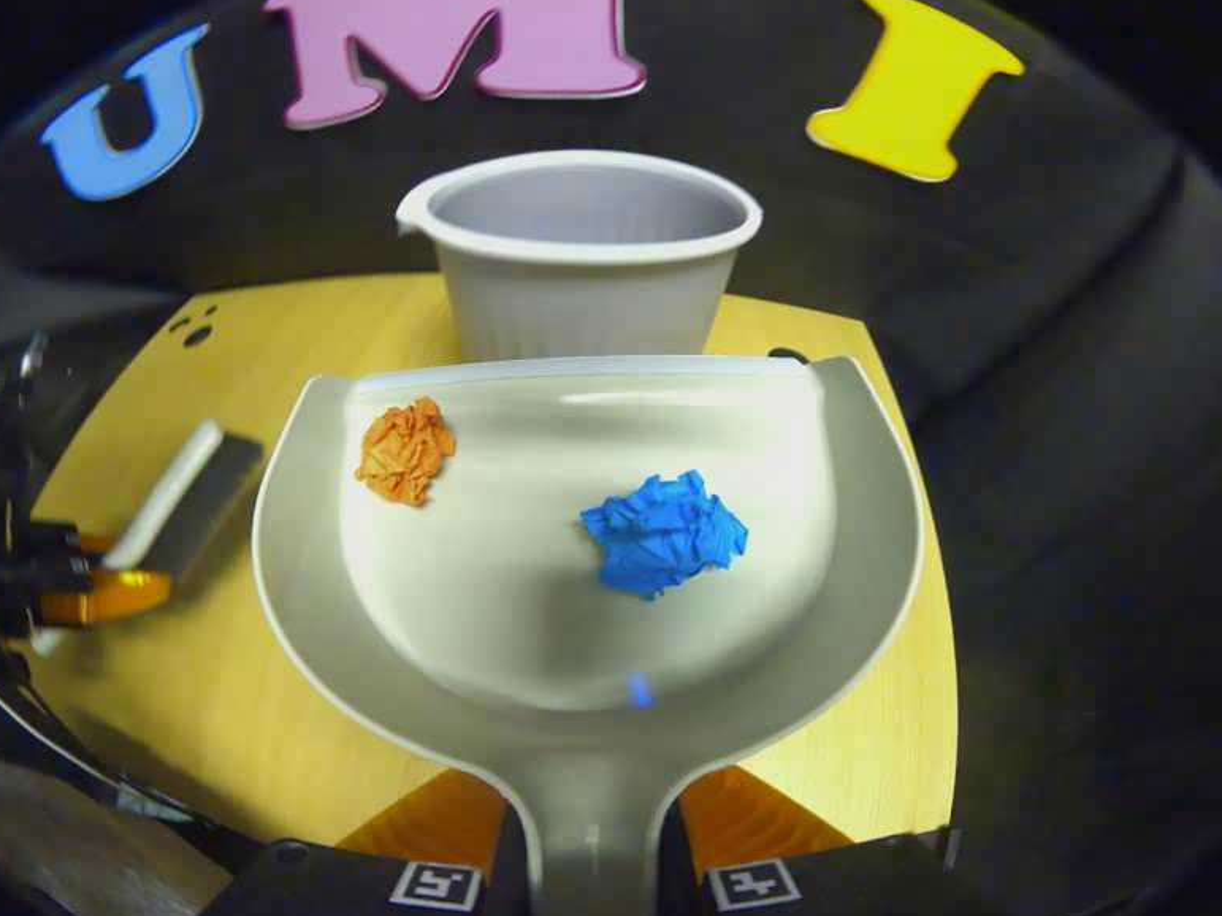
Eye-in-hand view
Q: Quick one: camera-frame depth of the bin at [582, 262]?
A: It's roughly 20.0 centimetres from the lens.
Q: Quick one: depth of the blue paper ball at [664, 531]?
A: It's roughly 17.3 centimetres from the lens.
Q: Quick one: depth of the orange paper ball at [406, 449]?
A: It's roughly 18.6 centimetres from the lens.
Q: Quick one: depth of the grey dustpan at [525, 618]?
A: It's roughly 17.1 centimetres from the lens.
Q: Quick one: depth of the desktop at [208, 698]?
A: It's roughly 31.6 centimetres from the lens.
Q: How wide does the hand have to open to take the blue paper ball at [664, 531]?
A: Close to 4.9 centimetres.
